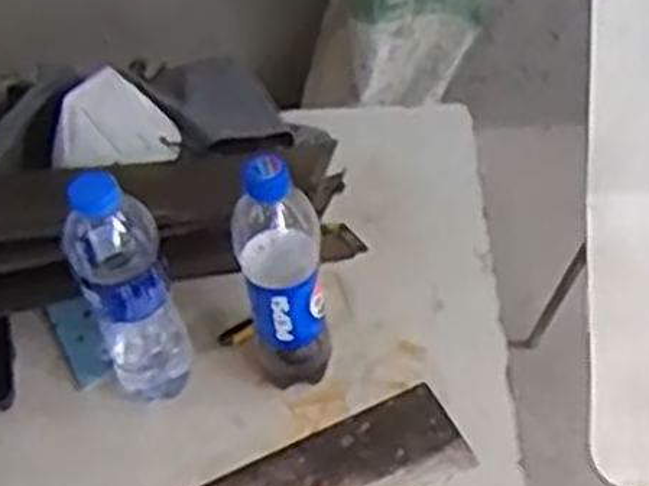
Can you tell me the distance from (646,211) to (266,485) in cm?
67.3

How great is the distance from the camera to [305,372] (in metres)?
0.839

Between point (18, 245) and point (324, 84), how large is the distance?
862 mm

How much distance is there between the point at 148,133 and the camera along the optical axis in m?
0.932

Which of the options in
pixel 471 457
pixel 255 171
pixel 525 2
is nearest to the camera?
pixel 255 171

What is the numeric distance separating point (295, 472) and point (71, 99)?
37.5cm

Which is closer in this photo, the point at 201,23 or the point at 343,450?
the point at 343,450

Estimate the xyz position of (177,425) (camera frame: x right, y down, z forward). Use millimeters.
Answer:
(-118, 147, 834)

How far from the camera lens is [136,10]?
184.5 centimetres

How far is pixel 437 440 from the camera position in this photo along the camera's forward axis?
809mm

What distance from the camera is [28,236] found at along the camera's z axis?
0.840 m

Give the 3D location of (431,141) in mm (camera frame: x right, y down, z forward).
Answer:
(103, -98, 995)

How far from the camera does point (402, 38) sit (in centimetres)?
148.6

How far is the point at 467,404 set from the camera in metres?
0.826

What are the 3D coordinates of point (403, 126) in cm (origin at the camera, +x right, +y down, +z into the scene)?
(7.8, -11.4, 102.0)

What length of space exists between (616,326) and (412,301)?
394mm

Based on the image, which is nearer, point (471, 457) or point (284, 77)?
point (471, 457)

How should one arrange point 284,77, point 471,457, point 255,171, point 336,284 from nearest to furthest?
point 255,171 → point 471,457 → point 336,284 → point 284,77

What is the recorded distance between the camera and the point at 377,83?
1.527 metres

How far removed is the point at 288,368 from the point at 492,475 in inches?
7.05

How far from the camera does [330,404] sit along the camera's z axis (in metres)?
0.840

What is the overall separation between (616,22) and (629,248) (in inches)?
10.82
